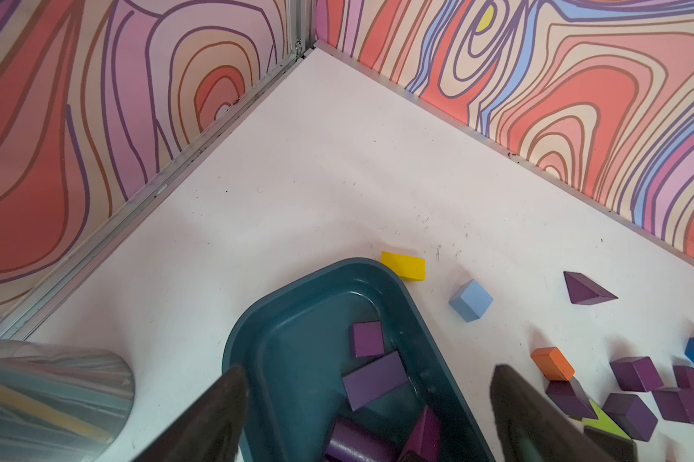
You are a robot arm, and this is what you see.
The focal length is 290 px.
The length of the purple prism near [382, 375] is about 6.0 cm.
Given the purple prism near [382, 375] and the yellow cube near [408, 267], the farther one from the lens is the yellow cube.
